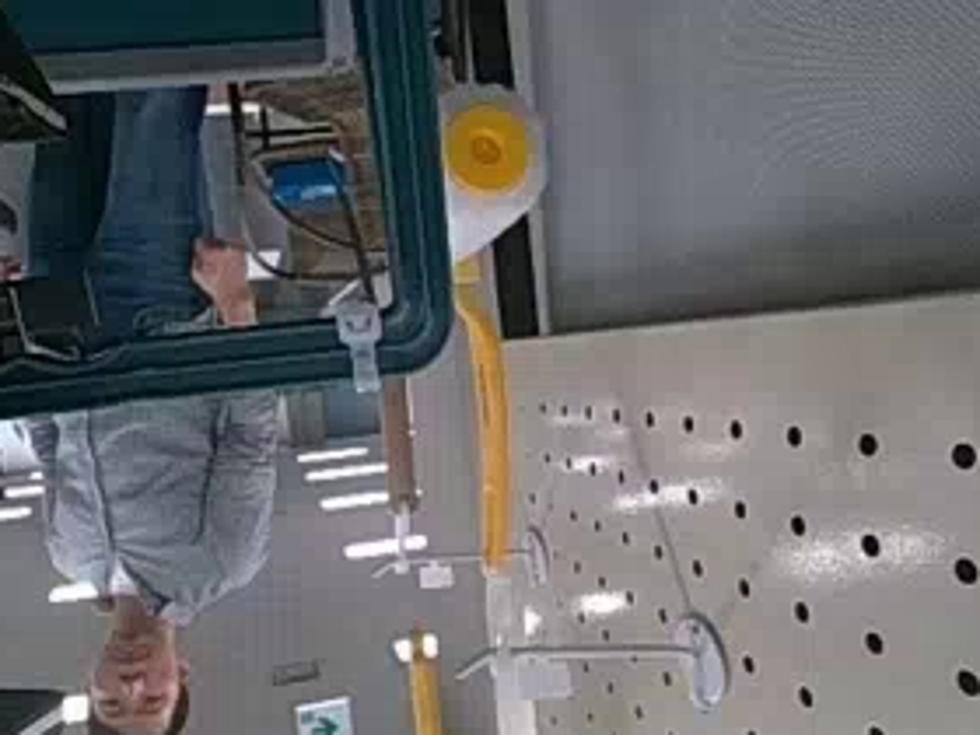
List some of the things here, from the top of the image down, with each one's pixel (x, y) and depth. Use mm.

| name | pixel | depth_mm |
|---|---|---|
| yellow tool | [488, 355] | 265 |
| metal pegboard hook | [694, 645] | 303 |

